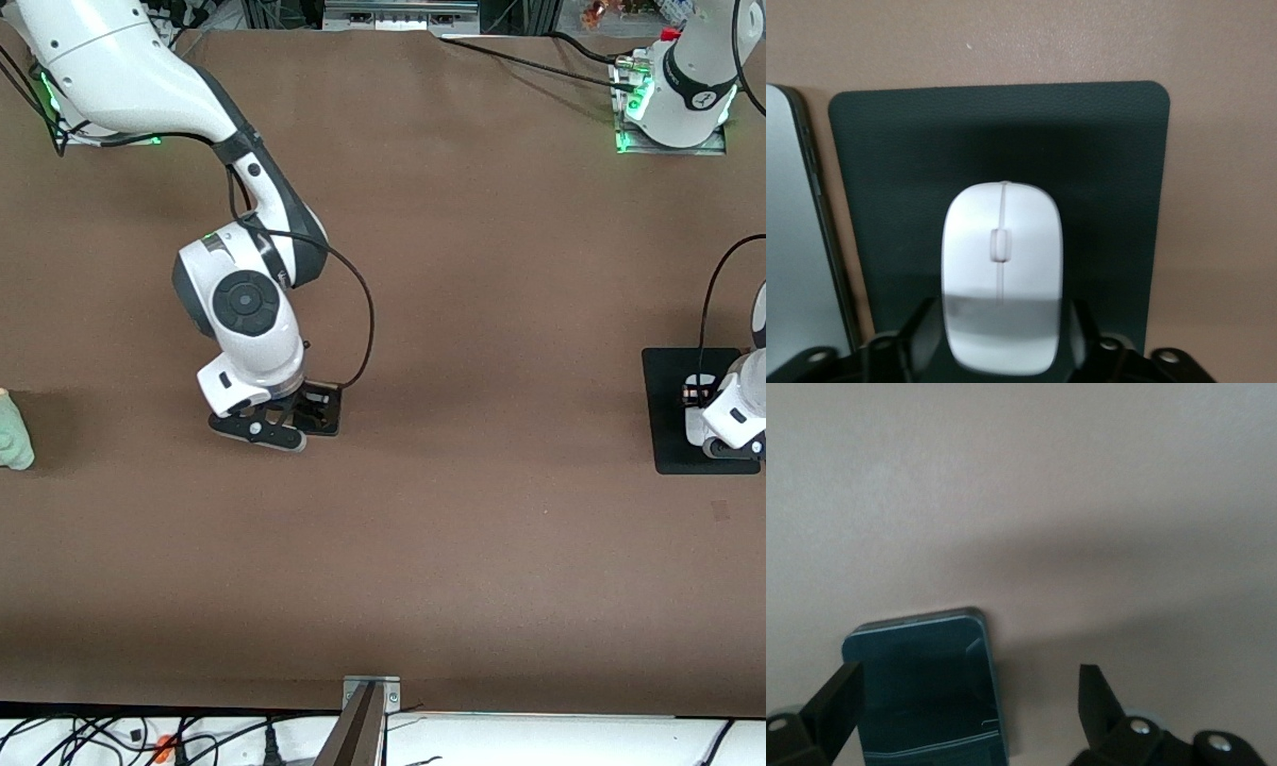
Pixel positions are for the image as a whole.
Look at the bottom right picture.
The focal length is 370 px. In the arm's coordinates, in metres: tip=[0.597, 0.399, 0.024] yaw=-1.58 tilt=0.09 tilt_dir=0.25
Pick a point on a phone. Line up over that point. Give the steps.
Phone: at (931, 685)
Going straight down, the gripper lands at: (977, 660)
Offset right in the picture ≈ -0.023 m
Offset up in the picture ≈ -0.014 m
Picture right, in the arm's axes = (cos(yaw), sin(yaw)) = (cos(-1.58), sin(-1.58)) = (-0.009, -1.000)
Picture up, in the arm's axes = (-sin(yaw), cos(yaw)) = (1.000, -0.009)
Move = offset right · picture right + offset up · picture up = -0.023 · (-0.009, -1.000) + (-0.014) · (1.000, -0.009) = (-0.014, 0.023) m
Target = tip + move = (0.597, 0.399) + (-0.014, 0.023) = (0.583, 0.422) m
Length of the move = √((-0.014)² + 0.023²) = 0.027 m
Lined up before moving (within 0.02 m)? 0.027 ≥ 0.02, so no
